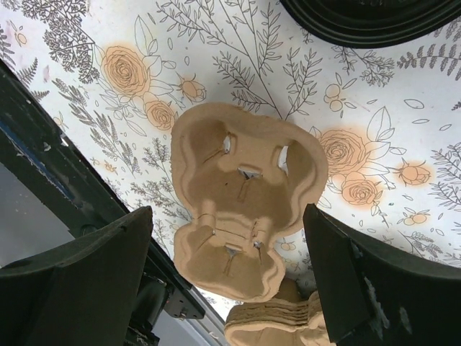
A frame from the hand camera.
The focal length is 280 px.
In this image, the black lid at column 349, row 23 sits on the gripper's right.
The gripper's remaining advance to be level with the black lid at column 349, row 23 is 5 centimeters.
